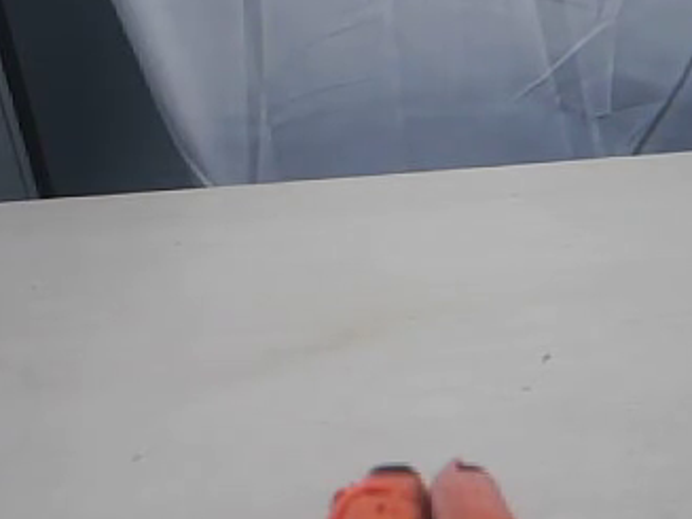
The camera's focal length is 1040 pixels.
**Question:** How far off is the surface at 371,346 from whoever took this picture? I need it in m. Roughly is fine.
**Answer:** approx. 0.51m

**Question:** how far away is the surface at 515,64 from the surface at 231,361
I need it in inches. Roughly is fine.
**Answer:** approx. 14in

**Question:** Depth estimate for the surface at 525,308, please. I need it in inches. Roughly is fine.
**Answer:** approx. 21in

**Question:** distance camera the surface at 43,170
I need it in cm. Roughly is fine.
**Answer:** approx. 109cm

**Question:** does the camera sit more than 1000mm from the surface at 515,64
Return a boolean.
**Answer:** false

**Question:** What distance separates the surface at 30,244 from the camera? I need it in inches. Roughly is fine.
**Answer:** approx. 26in

